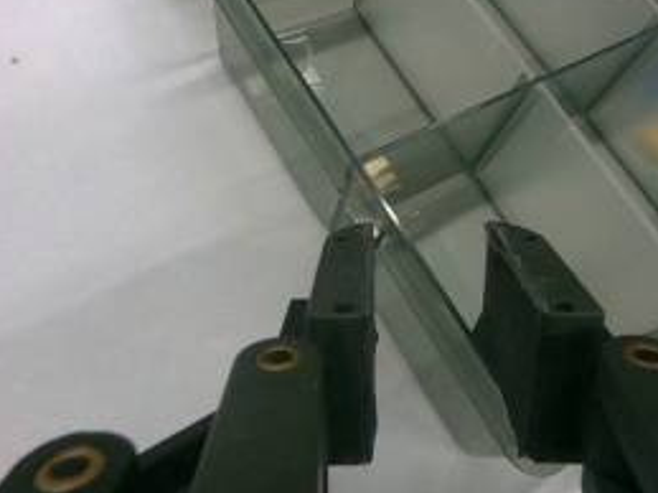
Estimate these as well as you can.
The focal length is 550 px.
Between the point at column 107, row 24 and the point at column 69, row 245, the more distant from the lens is the point at column 107, row 24.
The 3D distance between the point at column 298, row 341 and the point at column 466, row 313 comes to 75 mm.
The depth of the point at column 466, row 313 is 134 mm.
